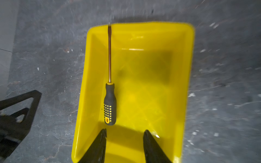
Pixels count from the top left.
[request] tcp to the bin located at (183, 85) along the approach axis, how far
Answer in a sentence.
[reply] In the gripper's forward direction, the gap from the tips to the bin located at (183, 85) measures 0.053m.
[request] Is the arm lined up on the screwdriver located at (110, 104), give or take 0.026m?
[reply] nope
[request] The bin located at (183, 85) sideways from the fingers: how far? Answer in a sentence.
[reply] Relative to the jaws, the side-to-side position of the bin located at (183, 85) is 0.085m right.
